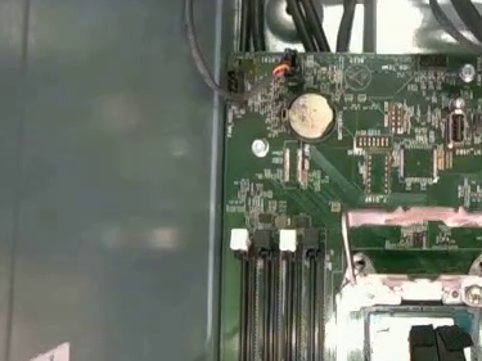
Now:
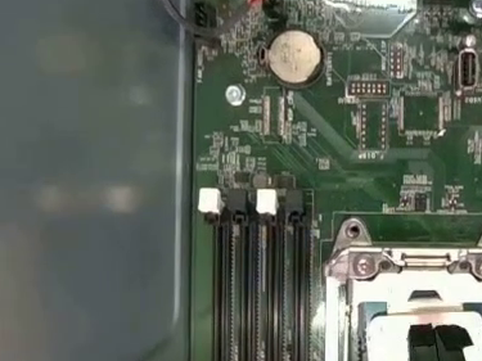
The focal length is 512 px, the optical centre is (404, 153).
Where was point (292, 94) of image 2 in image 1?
[308, 147]
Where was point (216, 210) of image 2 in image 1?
[244, 247]
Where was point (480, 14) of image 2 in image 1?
[468, 79]
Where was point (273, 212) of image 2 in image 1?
[293, 249]
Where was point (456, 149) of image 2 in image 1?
[449, 194]
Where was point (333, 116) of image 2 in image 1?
[343, 165]
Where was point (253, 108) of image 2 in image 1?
[275, 159]
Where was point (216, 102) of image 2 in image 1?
[244, 153]
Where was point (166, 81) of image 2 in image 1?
[203, 138]
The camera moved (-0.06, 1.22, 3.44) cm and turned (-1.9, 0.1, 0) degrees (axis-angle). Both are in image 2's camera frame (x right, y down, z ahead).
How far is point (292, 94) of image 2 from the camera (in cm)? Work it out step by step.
In image 1: (308, 147)
Lens distortion: small
With the camera's turn undone = (308, 147) rotated by (1.9, -0.1, 0) degrees = (307, 130)
Disparity in y = 130 − 94 = 36 px
Pixels from centre = 130 − 153 = -23 px
Depth = (focal length × move down − pixels from centre × move ahead) / disparity = (512 × 1.22 − (-23) × 3.44) / 36 = (624.64 − (-79.12)) / 36 = 703.76 / 36 = 19.5 cm
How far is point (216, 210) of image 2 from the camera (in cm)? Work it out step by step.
In image 1: (244, 247)
Lens distortion: small
With the camera's turn undone = (244, 247) rotated by (1.9, -0.1, 0) degrees = (244, 230)
Disparity in x = 244 − 216 = 28 px
Pixels from centre = 244 − 404 = -160 px
Depth = (focal length × move right − pixels from centre × move ahead) / disparity = (512 × (-0.06) − (-160) × 3.44) / 28 = (-30.72 − (-550.4)) / 28 = 519.68 / 28 = 18.6 cm
